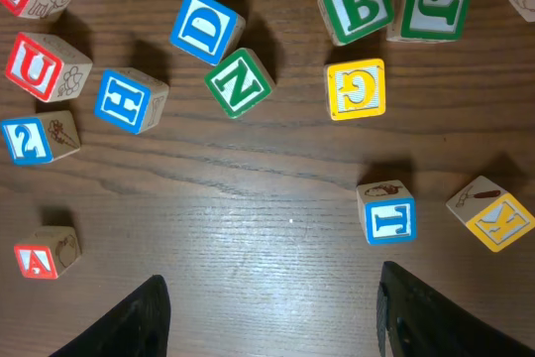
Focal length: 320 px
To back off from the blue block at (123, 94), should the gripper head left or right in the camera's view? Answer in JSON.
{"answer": "right"}
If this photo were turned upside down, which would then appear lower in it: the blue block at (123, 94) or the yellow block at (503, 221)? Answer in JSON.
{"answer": "the blue block"}
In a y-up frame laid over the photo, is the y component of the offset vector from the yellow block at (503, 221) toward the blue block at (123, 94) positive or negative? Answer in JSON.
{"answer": "positive"}
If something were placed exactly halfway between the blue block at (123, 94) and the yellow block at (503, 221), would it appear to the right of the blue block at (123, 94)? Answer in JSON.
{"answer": "yes"}
